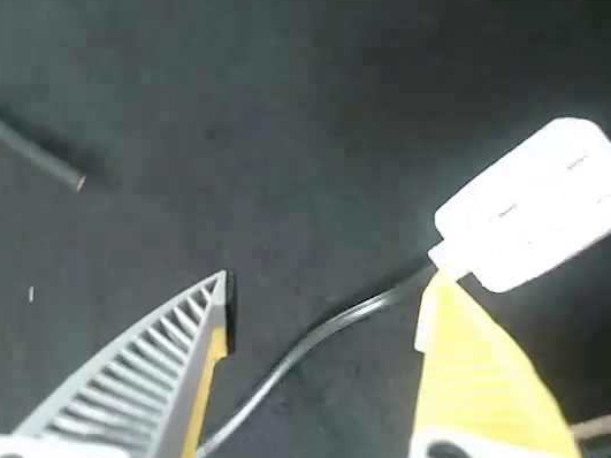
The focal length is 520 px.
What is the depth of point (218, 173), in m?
0.190
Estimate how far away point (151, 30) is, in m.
0.187
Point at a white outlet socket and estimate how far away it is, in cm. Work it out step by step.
Pixel: (541, 219)
Edges: (495, 163), (566, 260)
Size in pixels = √((566 - 495)² + (260 - 163)²) = 120 px
True size ≈ 3.8 cm
Depth = focal length · true size / size in pixels = 520 · 3.8 / 120 = 16.5 cm
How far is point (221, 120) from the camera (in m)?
0.187
